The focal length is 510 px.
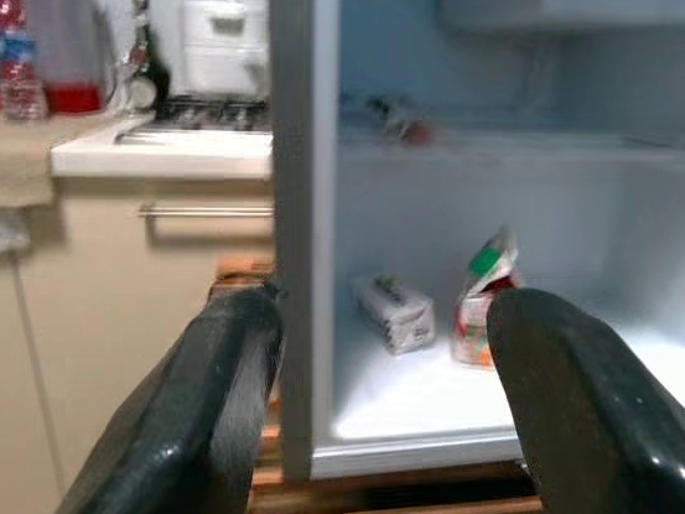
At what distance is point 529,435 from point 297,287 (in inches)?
9.61

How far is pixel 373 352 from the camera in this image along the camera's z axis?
17.91 inches

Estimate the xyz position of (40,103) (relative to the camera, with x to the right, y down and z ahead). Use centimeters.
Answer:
(-51.5, -26.2, 84.8)

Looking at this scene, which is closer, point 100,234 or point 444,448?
point 444,448

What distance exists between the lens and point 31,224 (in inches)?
27.53

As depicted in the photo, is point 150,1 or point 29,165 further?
point 150,1

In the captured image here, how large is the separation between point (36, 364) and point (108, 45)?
0.624 metres

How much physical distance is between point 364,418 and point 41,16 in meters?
0.880

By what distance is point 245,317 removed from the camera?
79 mm

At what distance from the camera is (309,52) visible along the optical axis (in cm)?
27.0

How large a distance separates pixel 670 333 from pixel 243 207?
0.547 metres

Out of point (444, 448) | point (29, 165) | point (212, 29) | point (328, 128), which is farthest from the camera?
point (212, 29)

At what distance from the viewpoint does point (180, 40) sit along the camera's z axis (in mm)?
979

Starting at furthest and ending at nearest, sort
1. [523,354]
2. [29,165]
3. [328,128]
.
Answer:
[29,165] > [328,128] > [523,354]

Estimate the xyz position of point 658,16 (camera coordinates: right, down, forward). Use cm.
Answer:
(24.8, -18.9, 38.6)

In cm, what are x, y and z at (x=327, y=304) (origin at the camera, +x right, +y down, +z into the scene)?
(-1.0, 3.1, 33.1)

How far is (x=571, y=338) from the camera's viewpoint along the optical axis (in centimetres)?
7.2

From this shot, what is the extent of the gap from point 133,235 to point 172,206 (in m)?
0.073

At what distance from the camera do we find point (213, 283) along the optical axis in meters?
0.756

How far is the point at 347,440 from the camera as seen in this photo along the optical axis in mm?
369

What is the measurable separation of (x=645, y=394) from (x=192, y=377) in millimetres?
58

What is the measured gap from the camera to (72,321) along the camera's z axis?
0.758 meters
